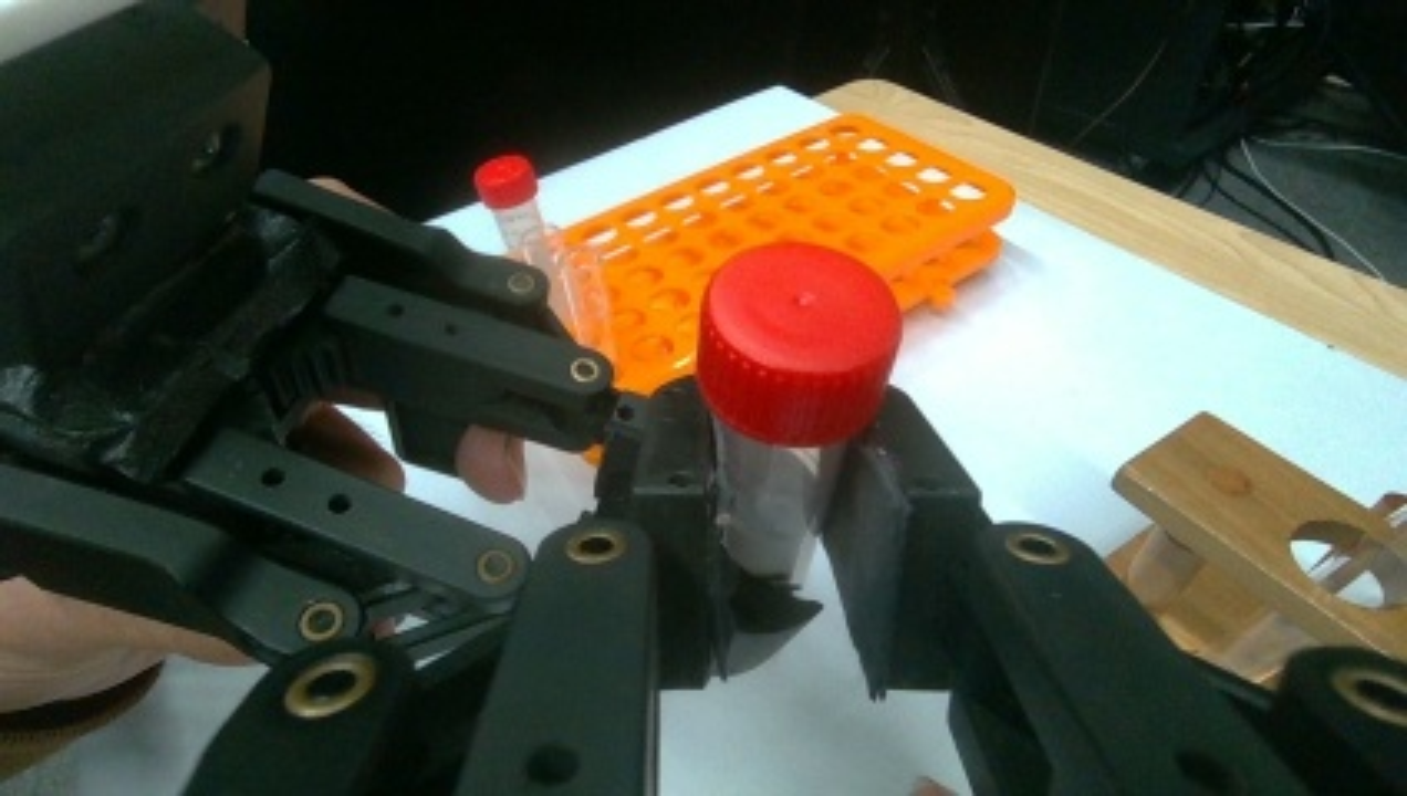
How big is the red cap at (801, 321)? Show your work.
Actual span: about 1.9 cm
Endpoints: (767, 442), (822, 247)
Span in the image = sqrt((822 - 767)^2 + (442 - 247)^2) = 203 px
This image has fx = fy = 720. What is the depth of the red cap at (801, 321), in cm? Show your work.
Depth = focal length * actual span / span in the image = 720 * 1.9 / 203 = 6.7 cm
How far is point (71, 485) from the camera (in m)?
0.10
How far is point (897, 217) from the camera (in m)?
0.34
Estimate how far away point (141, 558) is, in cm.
9.2
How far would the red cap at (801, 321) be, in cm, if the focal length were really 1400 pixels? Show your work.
Depth = focal length * actual span / span in the image = 1400 * 1.9 / 203 = 13.1 cm
